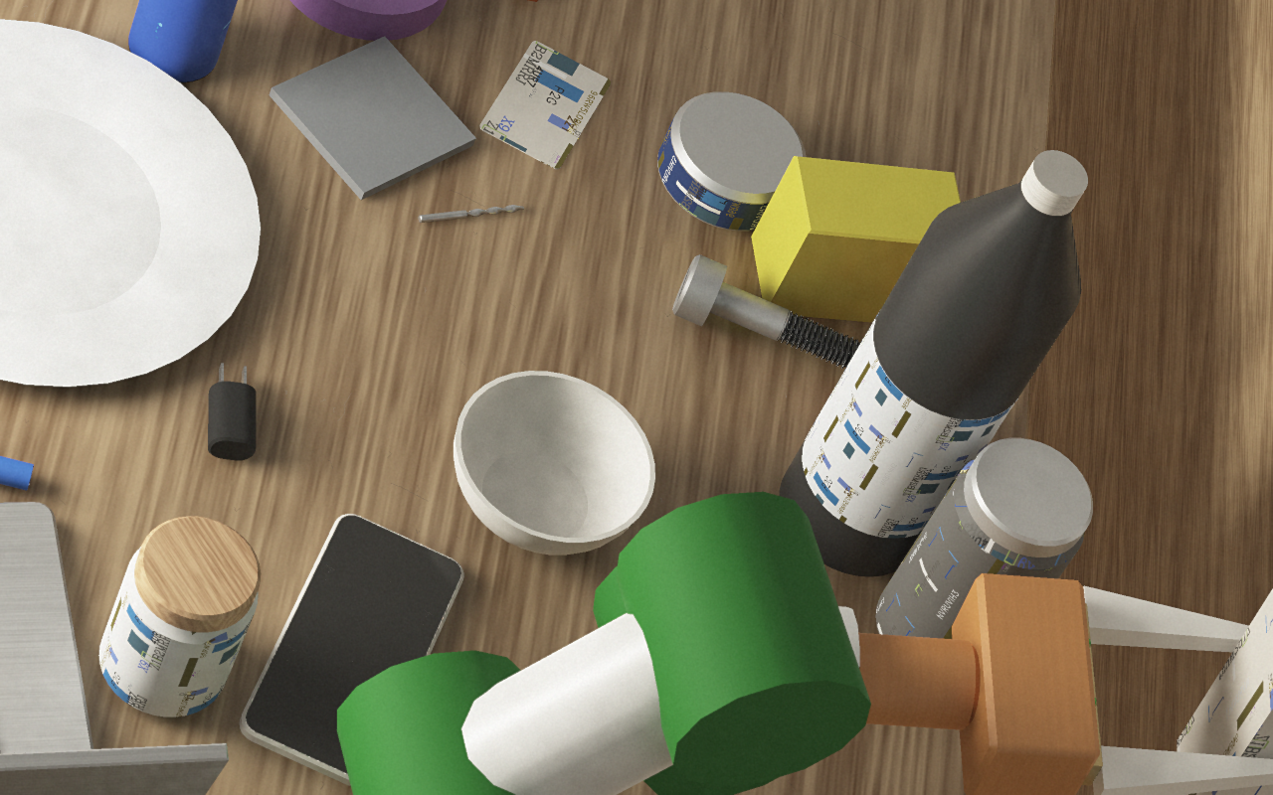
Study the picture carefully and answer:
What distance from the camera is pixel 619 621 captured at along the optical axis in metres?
1.730

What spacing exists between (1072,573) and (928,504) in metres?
0.537

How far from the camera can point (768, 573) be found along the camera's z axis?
1.693 meters

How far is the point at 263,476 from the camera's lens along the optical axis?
2.054 meters

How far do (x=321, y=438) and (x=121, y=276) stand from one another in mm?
144

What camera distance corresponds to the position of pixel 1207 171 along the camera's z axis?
2.562 metres

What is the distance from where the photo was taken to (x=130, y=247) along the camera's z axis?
2113 millimetres

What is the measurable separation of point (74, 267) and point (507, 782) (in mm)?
505

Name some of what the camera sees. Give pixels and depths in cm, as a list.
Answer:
- bowl (552, 462): 211.3 cm

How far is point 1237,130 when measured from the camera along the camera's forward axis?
252.2 cm

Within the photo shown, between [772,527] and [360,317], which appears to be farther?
[360,317]

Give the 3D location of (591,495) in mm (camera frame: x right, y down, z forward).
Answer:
(-25, 54, 2105)

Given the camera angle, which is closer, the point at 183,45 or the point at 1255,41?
the point at 183,45

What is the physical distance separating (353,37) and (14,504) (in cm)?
41.9

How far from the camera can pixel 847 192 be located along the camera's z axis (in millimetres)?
2197

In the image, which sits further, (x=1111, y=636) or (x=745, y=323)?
(x=745, y=323)

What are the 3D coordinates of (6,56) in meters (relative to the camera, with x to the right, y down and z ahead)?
(-0.358, -0.194, 2.157)

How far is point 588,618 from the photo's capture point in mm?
2064
